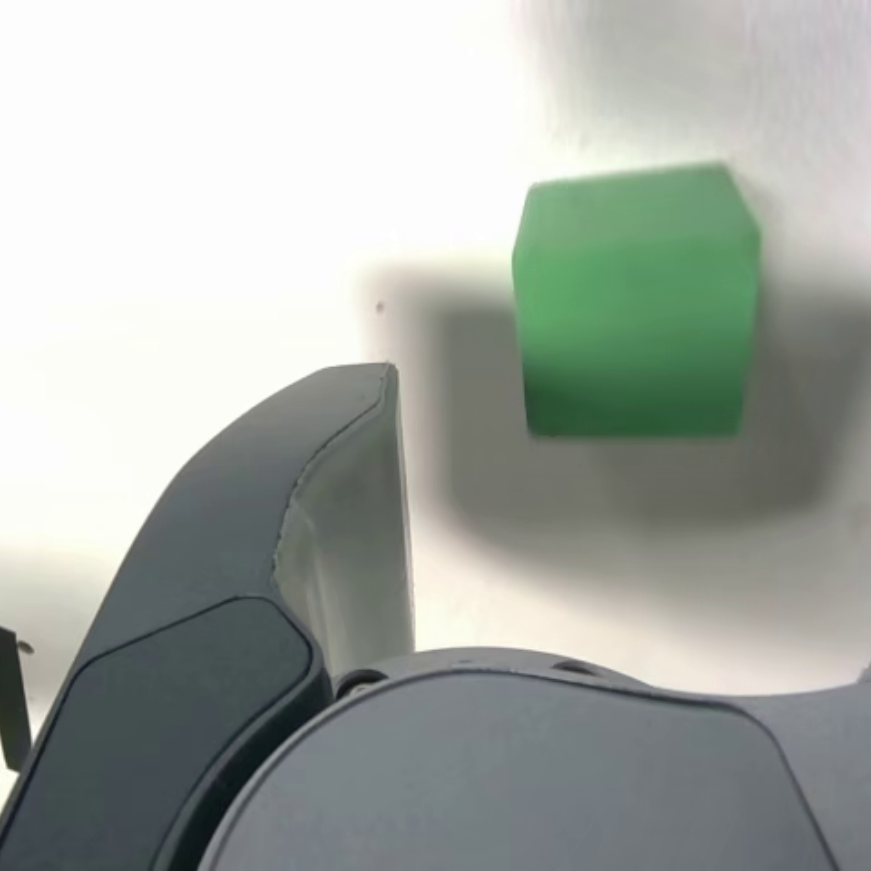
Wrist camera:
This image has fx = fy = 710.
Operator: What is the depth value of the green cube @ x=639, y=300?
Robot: It's roughly 11.9 centimetres from the lens.
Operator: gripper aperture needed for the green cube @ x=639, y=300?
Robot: 3.9 centimetres wide.
